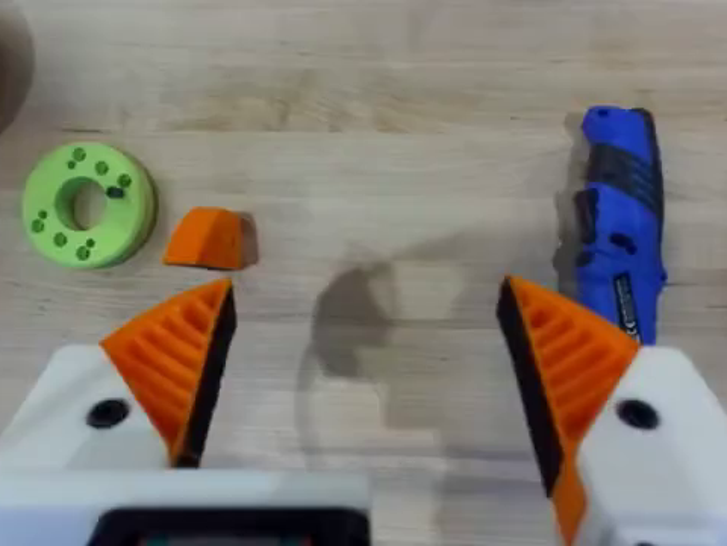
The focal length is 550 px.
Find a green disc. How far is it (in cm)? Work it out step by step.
Position in the image: (82, 164)
Edges: (23, 205), (155, 205)
Apparent size = 155 - 23 = 132 px
Physical size ≈ 9.1 cm
Distance = focal length · physical size / apparent size = 550 · 9.1 / 132 = 37.9 cm
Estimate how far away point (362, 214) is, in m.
0.39
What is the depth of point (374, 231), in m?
0.39
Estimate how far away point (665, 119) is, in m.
0.38
